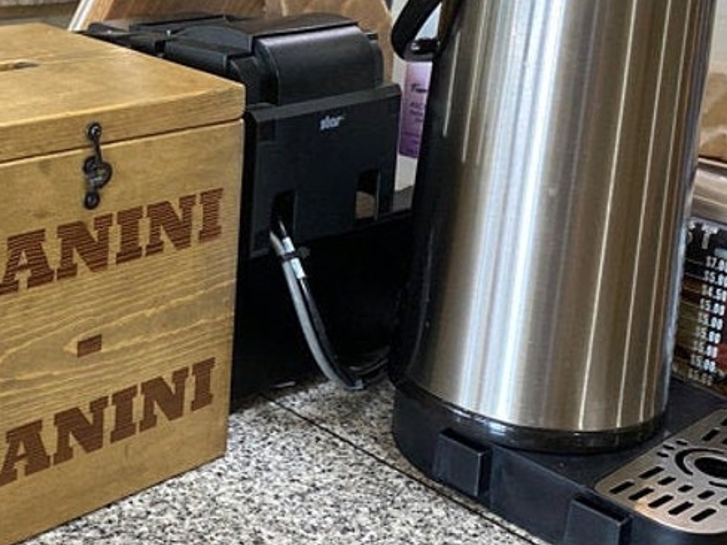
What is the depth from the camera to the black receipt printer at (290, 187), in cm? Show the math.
Edges: (208, 15), (356, 388)
Real size across the view ≈ 28.1 cm
Size in the image = √((356 - 208)² + (388 - 15)²) = 401 px
Focal length ≈ 1240 px
Distance = focal length × real size / size in the image = 1240 × 28.1 / 401 = 86.9 cm
